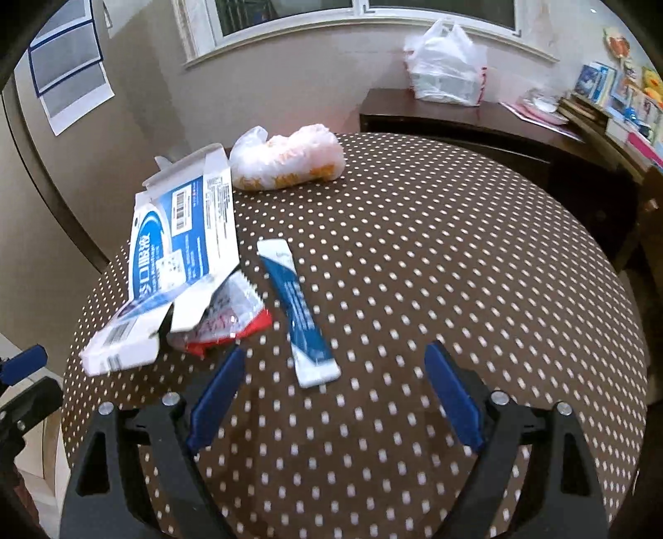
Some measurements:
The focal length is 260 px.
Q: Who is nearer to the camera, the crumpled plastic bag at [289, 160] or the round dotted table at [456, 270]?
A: round dotted table
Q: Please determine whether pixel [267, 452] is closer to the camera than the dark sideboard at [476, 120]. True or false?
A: True
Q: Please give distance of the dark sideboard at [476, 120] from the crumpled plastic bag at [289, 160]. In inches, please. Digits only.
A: 24.4
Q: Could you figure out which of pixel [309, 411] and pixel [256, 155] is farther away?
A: pixel [256, 155]
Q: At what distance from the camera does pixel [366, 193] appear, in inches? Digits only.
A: 8.7
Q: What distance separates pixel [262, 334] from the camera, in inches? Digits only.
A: 5.8
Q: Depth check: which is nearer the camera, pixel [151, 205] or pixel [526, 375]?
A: pixel [526, 375]
